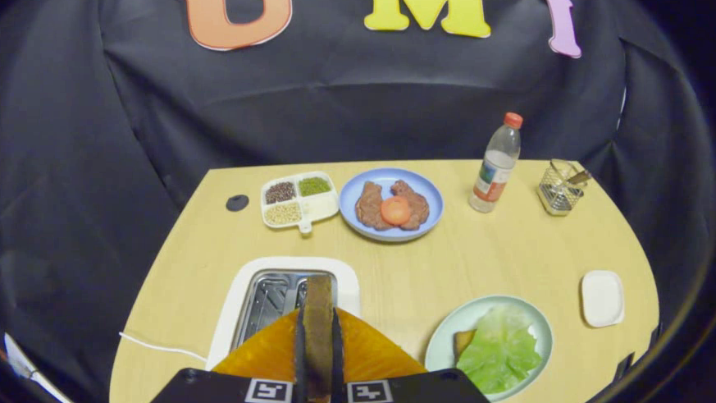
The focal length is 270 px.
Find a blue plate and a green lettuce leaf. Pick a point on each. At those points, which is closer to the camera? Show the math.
Blue plate: at (386, 176), depth ~ 57.5 cm
Green lettuce leaf: at (499, 358), depth ~ 22.0 cm
Comparison: 22.0 < 57.5
Closer to the camera: green lettuce leaf
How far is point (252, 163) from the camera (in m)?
0.77
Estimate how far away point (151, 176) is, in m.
0.69
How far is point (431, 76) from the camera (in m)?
0.61
